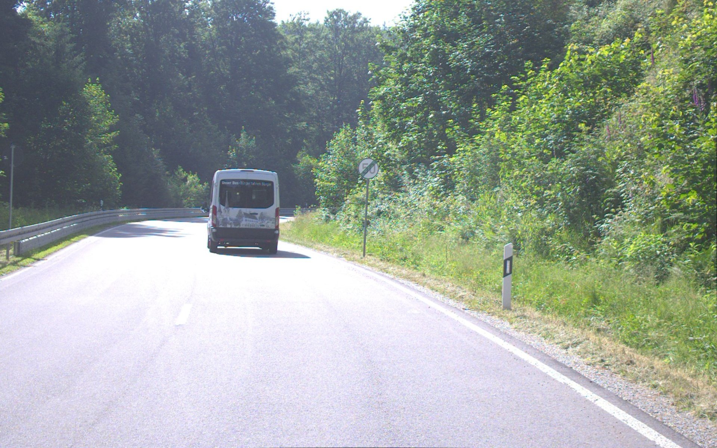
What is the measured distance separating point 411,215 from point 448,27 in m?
7.50

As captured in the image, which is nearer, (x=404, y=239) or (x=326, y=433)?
(x=326, y=433)

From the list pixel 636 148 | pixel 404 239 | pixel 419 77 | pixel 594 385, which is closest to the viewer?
pixel 594 385

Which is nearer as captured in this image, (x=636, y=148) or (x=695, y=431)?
(x=695, y=431)

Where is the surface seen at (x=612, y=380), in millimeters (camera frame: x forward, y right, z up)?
(11230, 2248, -1408)

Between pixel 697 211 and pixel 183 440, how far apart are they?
1456cm

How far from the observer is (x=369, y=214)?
57268 millimetres

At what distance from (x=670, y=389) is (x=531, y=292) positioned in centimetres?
1201

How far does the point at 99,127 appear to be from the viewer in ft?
255

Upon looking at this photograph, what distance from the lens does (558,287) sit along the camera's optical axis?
830 inches

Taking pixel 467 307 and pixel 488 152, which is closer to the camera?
pixel 467 307

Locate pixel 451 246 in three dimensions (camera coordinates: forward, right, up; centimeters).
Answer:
(3414, 255, -71)

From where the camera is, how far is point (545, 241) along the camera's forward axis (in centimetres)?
2580

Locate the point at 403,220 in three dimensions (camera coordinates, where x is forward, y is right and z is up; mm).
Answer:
(45971, 1710, -15)

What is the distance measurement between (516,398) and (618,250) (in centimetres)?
1226

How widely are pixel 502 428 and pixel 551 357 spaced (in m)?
4.26

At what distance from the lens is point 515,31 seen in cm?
4969

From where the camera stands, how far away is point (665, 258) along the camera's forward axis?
66.2 feet

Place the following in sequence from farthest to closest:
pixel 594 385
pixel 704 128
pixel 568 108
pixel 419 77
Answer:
pixel 419 77
pixel 568 108
pixel 704 128
pixel 594 385

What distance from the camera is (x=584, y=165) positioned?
85.1 ft

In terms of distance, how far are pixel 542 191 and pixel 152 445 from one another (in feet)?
75.1

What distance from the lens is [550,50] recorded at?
4823 cm

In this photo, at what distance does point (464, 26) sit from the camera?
1833 inches
